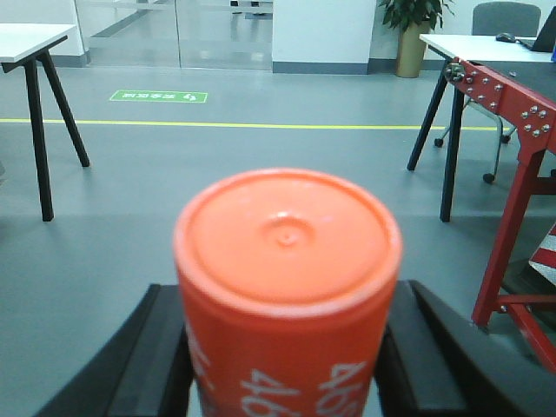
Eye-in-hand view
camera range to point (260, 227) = 0.08 m
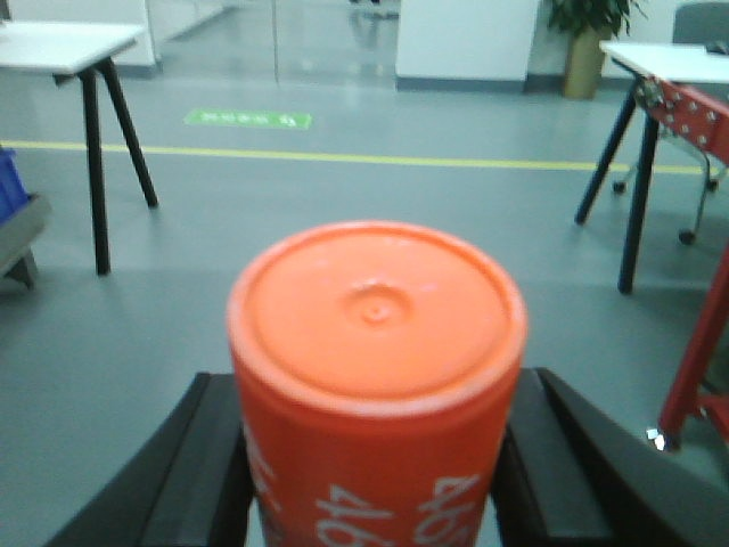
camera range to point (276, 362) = 0.08 m
